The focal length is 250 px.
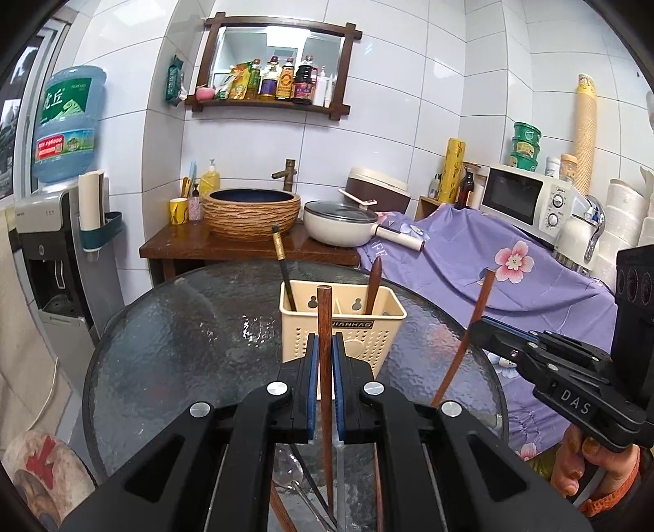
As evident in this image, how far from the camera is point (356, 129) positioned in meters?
1.087

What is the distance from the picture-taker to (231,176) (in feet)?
3.515

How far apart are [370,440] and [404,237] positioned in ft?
2.735

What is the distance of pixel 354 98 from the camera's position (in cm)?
100.9

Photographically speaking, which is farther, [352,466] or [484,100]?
[484,100]

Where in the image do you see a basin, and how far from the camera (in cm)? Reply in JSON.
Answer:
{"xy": [251, 213], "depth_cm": 76.3}

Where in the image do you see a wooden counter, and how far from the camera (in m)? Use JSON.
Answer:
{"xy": [245, 246], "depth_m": 0.810}

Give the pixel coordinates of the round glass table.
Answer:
(172,348)

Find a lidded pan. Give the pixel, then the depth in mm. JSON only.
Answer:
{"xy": [341, 223], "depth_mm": 823}

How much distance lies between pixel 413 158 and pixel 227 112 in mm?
992

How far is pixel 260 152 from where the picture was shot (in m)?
1.054

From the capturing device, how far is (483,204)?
0.963 metres

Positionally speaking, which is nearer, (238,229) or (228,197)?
(238,229)

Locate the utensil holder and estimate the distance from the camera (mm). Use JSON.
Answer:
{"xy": [341, 323], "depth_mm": 265}

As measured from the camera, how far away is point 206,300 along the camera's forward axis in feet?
1.655

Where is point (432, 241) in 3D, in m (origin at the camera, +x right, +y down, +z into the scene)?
(0.404, -0.129, 0.896)

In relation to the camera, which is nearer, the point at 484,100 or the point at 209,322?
the point at 209,322

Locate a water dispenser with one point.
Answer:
(53, 254)

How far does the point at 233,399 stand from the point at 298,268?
1.500 ft

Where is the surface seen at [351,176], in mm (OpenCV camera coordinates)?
(112, -442, 1061)

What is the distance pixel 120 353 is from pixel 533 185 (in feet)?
4.279

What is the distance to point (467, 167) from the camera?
1.052 meters

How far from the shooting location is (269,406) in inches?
2.75
